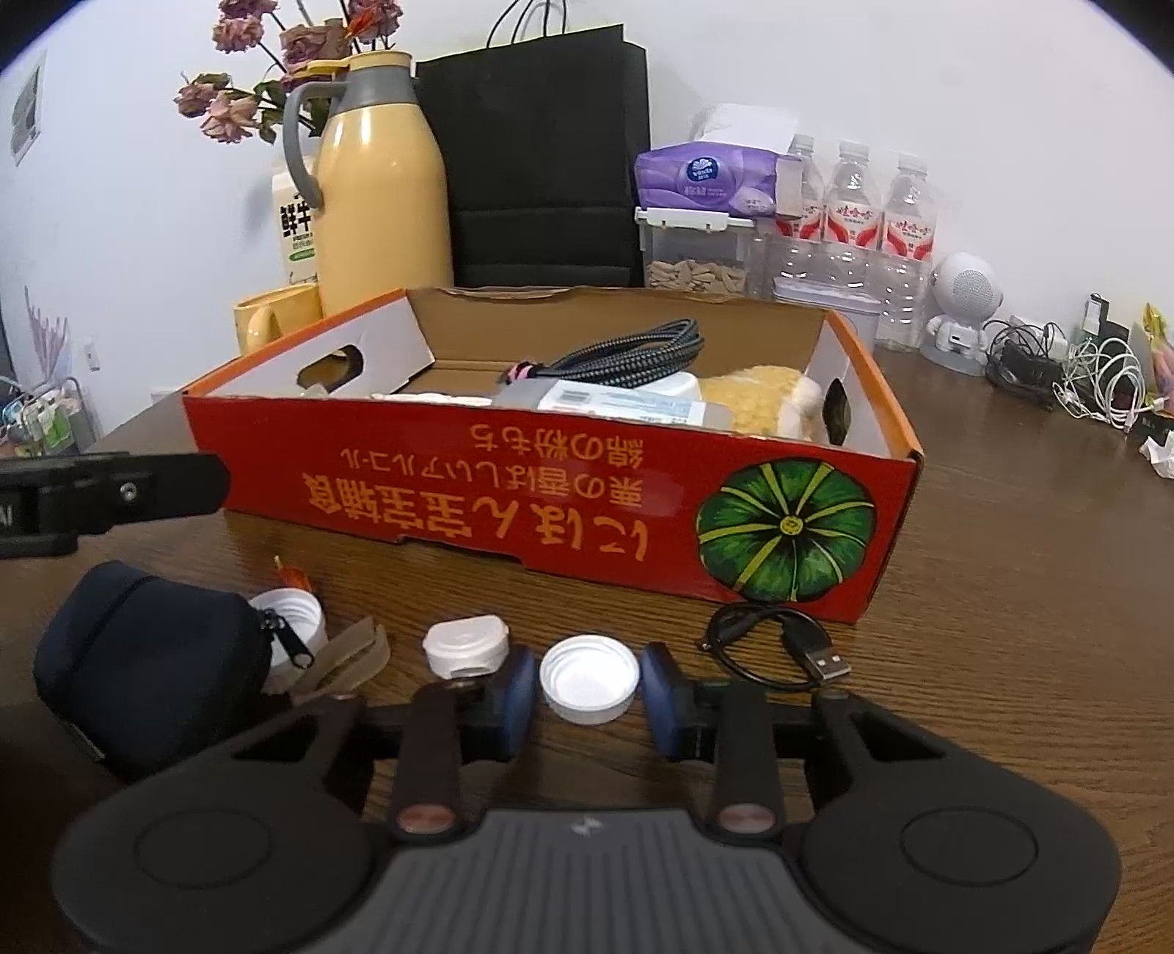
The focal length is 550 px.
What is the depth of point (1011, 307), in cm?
46.4
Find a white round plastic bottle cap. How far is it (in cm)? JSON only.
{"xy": [590, 689], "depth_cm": 12.7}
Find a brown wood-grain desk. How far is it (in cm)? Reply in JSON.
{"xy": [1012, 587], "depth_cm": 19.9}
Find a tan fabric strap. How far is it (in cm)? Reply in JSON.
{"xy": [345, 660], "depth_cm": 17.1}
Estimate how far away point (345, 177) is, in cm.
37.5
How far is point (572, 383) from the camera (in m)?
0.197
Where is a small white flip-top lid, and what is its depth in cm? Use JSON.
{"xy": [466, 646], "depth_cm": 16.4}
